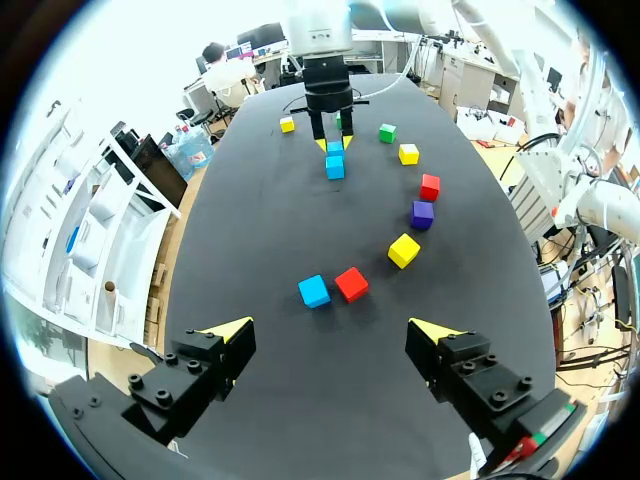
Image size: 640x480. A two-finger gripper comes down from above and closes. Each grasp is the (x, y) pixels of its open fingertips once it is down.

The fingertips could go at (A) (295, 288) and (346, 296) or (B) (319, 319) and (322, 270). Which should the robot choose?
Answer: B

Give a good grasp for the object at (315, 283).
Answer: [[310, 320], [322, 269]]

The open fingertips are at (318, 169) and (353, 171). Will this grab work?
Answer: Yes

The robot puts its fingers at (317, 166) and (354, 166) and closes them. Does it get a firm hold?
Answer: Yes

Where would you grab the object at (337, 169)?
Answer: [[322, 172], [348, 169]]

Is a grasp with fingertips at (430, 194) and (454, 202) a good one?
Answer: No

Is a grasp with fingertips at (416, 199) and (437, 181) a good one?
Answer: Yes

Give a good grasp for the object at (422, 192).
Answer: [[414, 187], [441, 194]]

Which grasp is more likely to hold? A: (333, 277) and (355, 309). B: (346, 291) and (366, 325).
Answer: A

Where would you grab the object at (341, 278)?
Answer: [[335, 265], [369, 312]]

